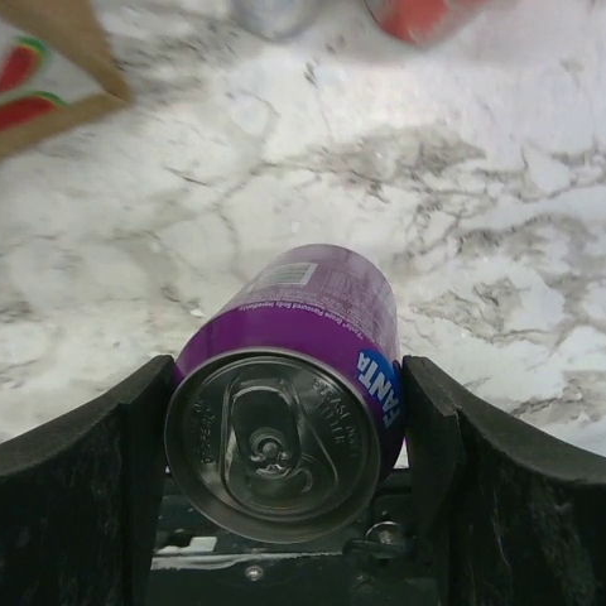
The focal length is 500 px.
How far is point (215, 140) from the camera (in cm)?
28.0
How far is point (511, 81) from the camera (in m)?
0.281
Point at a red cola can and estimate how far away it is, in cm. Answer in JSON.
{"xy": [417, 22], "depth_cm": 23.1}
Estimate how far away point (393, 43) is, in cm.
27.2
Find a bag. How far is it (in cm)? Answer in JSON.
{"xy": [6, 75], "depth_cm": 21.3}
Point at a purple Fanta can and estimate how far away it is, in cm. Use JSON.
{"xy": [284, 419], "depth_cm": 11.9}
